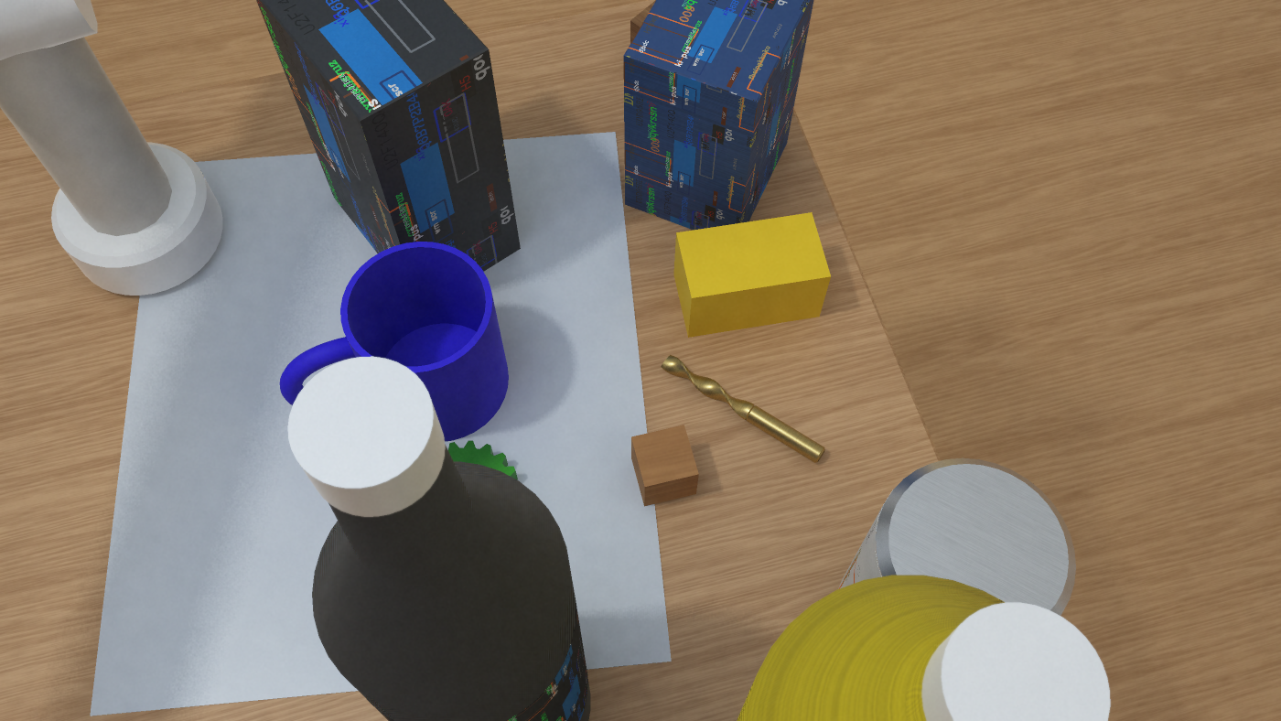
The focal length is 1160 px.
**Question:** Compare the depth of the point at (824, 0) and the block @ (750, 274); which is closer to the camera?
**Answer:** The block @ (750, 274).

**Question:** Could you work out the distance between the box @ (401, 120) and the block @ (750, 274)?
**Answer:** 18.4 centimeters.

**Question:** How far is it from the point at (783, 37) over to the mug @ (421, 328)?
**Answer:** 22.7 centimeters.

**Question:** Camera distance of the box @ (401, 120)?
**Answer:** 47.9 centimeters.

